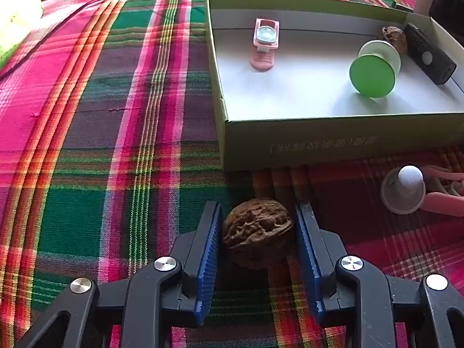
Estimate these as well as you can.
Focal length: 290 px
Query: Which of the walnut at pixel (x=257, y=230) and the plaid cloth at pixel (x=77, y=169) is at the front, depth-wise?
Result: the walnut
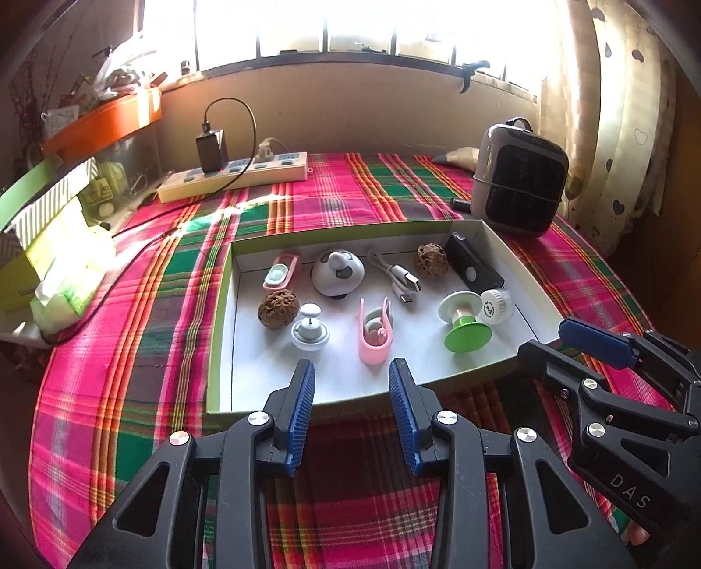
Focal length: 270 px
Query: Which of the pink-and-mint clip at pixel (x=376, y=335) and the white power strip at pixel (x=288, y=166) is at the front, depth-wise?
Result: the pink-and-mint clip
